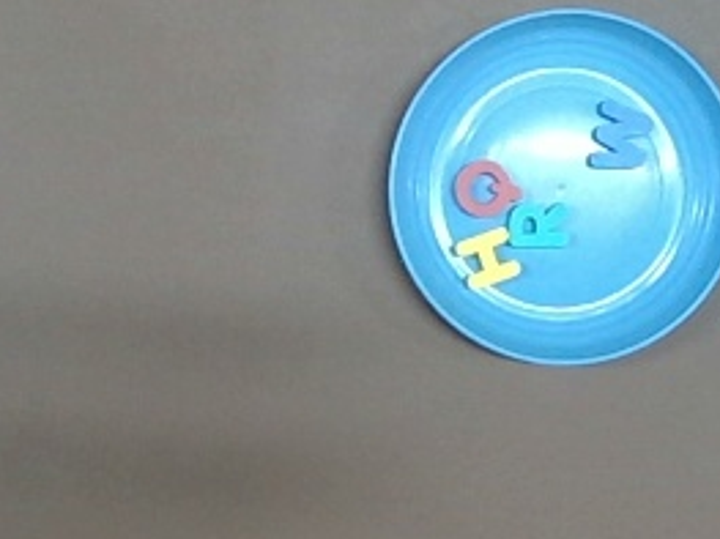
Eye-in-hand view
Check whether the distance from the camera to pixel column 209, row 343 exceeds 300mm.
Yes
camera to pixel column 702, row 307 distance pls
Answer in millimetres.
About 613mm from the camera.
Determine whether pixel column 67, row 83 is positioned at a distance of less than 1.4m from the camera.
Yes
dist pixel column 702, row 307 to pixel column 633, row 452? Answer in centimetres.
Looks like 9.4cm.
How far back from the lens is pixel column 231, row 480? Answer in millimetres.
Around 632mm.
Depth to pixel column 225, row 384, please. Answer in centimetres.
Depth: 62.8cm.
